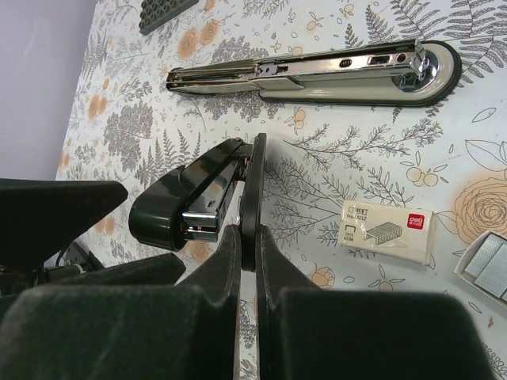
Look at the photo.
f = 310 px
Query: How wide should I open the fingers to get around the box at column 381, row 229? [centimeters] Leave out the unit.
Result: 2.9
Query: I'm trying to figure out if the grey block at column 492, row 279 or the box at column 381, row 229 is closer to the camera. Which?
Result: grey block
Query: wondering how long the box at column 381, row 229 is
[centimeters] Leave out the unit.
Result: 5.4
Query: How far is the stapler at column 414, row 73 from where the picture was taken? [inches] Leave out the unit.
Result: 7.3
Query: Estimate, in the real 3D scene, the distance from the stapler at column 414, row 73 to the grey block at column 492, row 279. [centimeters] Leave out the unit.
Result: 12.3
